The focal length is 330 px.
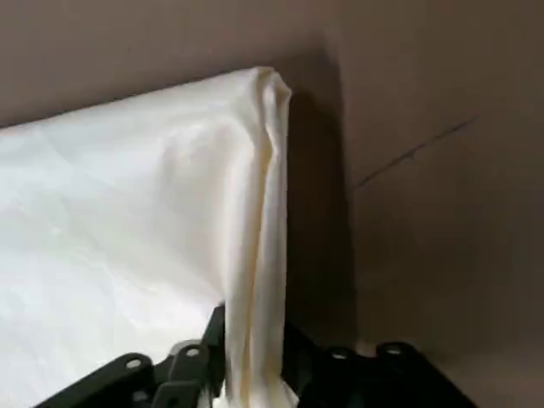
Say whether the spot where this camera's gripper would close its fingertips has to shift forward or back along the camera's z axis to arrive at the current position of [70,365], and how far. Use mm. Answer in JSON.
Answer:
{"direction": "forward", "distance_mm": 57}

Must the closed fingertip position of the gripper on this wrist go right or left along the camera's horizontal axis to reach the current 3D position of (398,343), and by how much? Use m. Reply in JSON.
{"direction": "right", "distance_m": 0.051}

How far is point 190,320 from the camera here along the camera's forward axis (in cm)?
15.8

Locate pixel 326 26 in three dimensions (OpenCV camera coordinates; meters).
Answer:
(0.017, -0.057, 0.104)

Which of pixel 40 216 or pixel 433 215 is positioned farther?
pixel 40 216

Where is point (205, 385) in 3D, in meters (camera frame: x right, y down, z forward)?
(-0.022, 0.059, 0.107)

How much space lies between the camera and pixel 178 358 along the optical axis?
0.347 ft

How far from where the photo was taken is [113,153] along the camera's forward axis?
5.54 inches

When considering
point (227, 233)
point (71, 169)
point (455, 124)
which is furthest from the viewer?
point (71, 169)

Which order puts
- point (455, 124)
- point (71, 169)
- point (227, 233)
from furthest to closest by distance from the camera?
point (71, 169) > point (227, 233) > point (455, 124)

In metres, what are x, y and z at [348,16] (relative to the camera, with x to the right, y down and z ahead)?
(0.023, -0.058, 0.101)

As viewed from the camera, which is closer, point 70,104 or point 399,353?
point 399,353

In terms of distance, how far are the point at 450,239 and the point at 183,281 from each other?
4.43 inches

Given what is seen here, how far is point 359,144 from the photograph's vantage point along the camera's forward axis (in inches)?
4.39

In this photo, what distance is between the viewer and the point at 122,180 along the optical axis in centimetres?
14.4

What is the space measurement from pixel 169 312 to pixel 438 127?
0.142 metres

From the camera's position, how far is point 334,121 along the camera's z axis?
0.112 meters

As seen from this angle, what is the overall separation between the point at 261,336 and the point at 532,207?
0.315 ft

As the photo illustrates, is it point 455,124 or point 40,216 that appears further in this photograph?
point 40,216

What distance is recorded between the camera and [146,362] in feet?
0.348

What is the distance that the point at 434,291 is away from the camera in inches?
4.64

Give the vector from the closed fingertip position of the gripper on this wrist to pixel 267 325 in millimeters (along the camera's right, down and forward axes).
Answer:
(6, -12, -39)

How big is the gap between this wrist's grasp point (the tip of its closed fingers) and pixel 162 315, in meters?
0.048

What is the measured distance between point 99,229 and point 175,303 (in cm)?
5.2

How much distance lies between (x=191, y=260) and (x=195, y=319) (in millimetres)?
31

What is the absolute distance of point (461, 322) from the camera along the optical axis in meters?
0.118

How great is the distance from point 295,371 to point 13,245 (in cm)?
18.3
